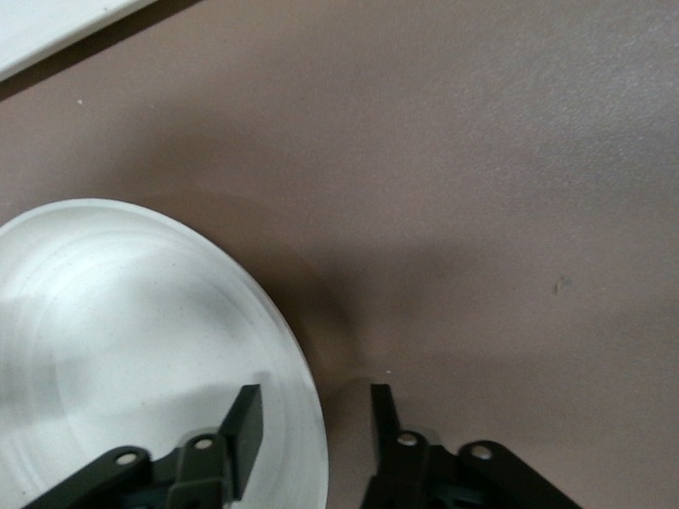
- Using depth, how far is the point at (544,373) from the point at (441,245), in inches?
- 2.4 inches
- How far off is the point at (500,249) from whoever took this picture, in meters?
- 0.150 meters
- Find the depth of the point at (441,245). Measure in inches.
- 6.1 inches
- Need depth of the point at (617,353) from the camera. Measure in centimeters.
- 14.4 centimeters
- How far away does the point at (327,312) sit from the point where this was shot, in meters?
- 0.170 meters
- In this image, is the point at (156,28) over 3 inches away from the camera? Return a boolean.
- true
